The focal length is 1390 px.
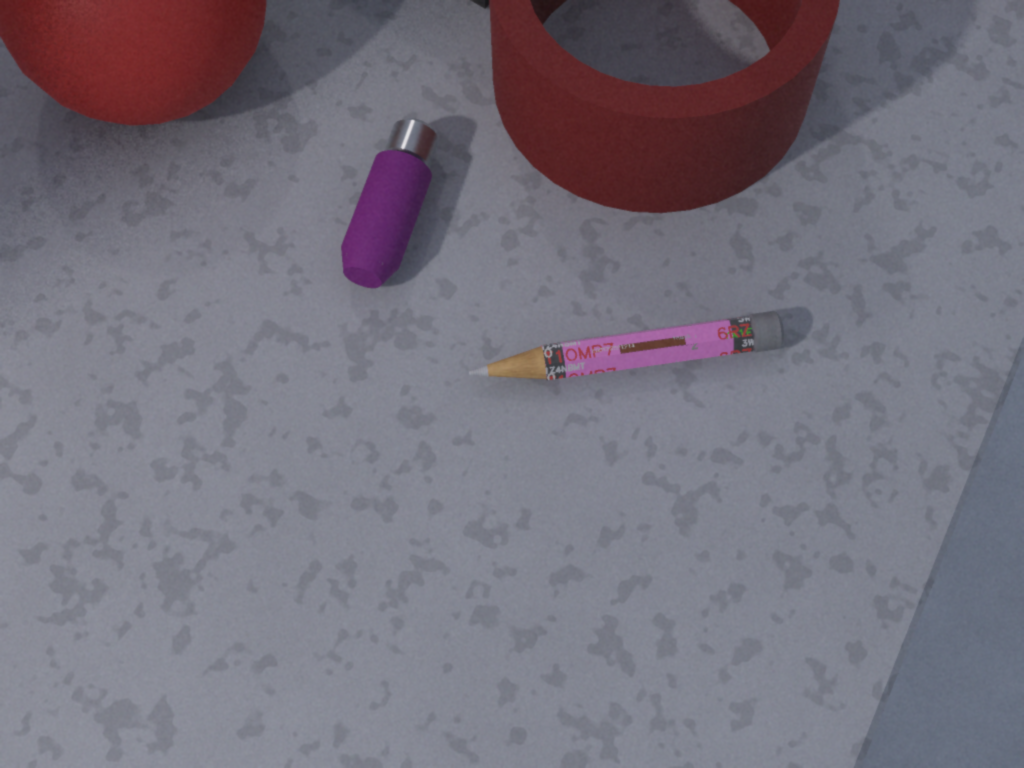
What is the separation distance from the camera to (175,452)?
1.228 ft

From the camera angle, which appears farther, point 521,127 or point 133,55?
point 521,127

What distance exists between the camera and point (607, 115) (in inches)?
14.25

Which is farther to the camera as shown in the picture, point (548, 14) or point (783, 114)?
point (548, 14)

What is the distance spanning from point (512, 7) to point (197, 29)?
0.276 feet

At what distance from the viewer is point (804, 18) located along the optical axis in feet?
1.214

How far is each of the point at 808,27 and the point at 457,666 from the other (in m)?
0.191

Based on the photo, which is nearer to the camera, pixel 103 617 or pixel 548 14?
pixel 103 617

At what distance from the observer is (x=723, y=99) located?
0.360 m

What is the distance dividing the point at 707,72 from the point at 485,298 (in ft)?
0.333

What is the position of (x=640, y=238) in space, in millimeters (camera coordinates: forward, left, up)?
(399, -37, 42)

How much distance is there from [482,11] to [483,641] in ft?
0.648

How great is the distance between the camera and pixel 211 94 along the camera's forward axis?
392 millimetres

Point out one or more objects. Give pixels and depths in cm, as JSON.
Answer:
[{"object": "pencil", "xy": [642, 348], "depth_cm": 37.4}]

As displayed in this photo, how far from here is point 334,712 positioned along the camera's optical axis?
1.136 feet

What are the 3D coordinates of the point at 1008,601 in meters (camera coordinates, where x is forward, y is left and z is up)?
(1.101, -0.394, -0.172)

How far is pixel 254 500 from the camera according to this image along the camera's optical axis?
1.209 ft

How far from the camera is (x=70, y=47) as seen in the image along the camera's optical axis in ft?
1.195
